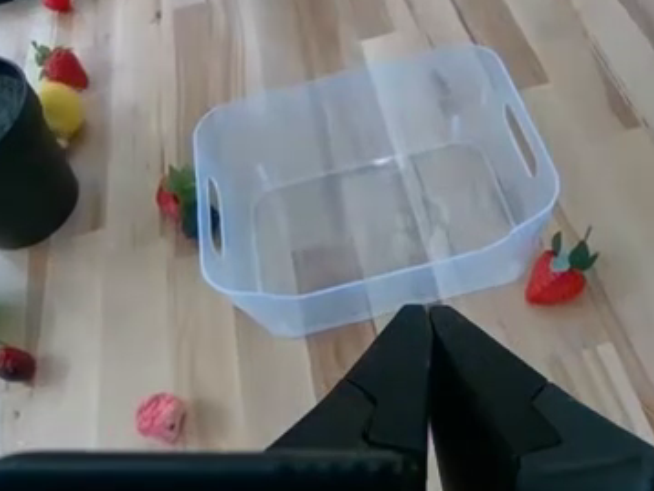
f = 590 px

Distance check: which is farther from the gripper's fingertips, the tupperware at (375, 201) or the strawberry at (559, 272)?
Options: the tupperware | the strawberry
the tupperware
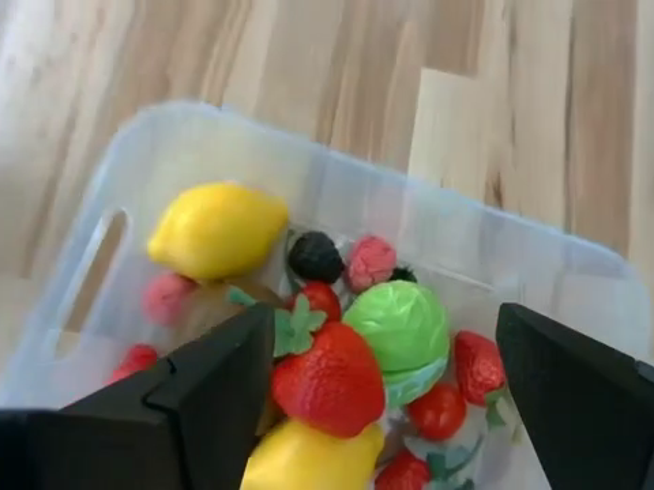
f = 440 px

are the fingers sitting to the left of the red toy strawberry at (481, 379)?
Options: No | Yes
Yes
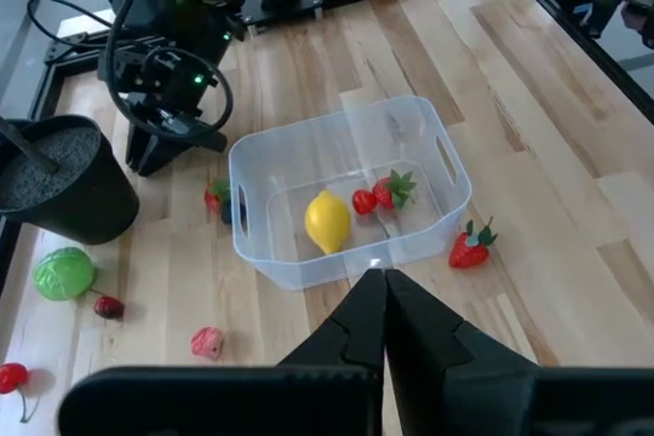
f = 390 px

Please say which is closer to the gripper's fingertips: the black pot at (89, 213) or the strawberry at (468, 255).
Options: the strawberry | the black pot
the strawberry
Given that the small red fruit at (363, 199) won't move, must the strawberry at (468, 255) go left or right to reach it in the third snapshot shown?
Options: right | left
left
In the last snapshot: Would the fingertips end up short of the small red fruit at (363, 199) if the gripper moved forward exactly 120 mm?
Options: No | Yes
Yes
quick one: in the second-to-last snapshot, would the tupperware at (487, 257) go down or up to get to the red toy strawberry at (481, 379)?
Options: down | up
down
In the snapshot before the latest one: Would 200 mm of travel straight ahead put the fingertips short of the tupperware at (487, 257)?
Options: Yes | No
No
